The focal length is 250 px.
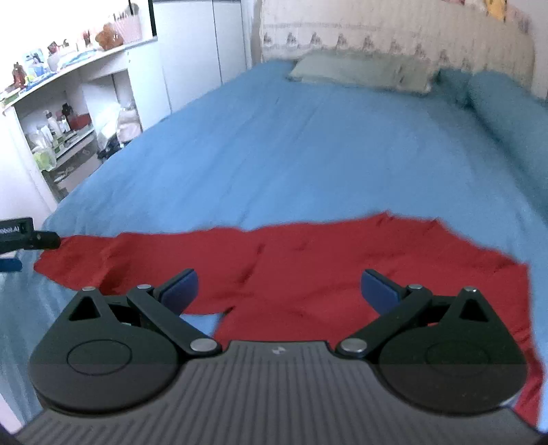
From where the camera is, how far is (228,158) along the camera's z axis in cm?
52.9

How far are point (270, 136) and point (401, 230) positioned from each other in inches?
15.93

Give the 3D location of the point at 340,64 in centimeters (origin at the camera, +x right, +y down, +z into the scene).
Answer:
(33.1, -79.9, 111.3)

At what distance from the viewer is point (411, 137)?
666 mm

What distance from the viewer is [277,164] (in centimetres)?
51.2

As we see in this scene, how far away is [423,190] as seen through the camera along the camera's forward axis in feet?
1.484

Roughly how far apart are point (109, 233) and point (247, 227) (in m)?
0.230

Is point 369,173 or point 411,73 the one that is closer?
point 369,173

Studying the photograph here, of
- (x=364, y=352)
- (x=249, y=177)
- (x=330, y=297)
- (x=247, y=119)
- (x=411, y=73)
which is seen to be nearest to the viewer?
(x=364, y=352)

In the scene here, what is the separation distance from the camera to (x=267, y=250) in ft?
1.097

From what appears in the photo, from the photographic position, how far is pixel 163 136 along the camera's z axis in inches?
24.41

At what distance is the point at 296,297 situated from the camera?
0.904 ft

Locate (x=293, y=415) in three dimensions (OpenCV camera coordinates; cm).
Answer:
(0.3, 3.7, 3.7)

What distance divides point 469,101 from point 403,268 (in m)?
1.100

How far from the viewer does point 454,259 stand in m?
0.311

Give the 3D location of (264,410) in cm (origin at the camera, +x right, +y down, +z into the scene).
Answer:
(-0.2, 3.6, 3.8)

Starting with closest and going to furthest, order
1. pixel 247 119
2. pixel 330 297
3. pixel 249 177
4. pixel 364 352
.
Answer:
1. pixel 364 352
2. pixel 330 297
3. pixel 249 177
4. pixel 247 119

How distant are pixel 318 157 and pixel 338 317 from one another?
373mm

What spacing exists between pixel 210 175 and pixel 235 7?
58.45 inches

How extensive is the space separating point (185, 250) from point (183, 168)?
23.1 centimetres

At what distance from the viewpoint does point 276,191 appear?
438 mm

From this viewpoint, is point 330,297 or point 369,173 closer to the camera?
point 330,297

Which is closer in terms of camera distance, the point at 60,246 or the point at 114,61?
the point at 60,246
